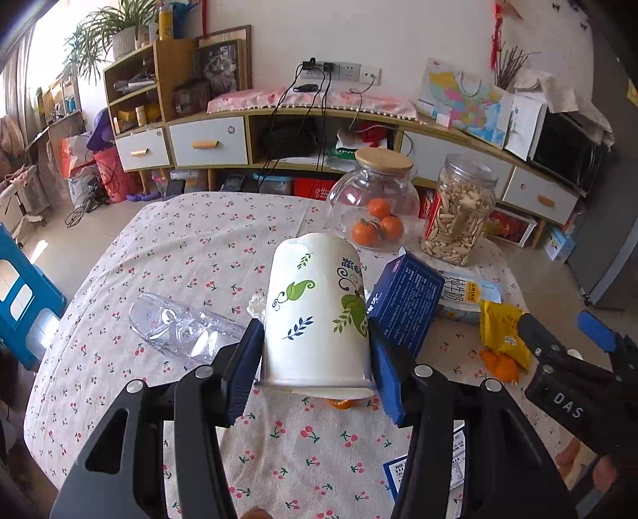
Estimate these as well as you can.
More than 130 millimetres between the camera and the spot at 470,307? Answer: yes
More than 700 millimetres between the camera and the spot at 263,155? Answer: yes
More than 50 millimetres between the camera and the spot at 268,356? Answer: yes
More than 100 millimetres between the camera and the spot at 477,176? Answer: yes
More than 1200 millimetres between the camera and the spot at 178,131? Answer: no
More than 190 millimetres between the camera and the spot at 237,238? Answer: yes
